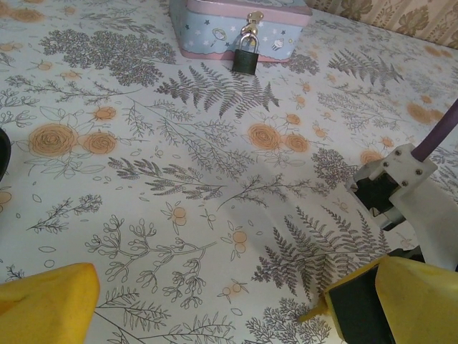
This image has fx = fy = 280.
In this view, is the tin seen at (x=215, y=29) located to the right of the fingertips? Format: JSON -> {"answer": false}
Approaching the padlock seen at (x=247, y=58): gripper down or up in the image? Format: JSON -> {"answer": "up"}
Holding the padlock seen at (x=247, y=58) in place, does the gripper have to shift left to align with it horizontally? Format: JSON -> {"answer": false}
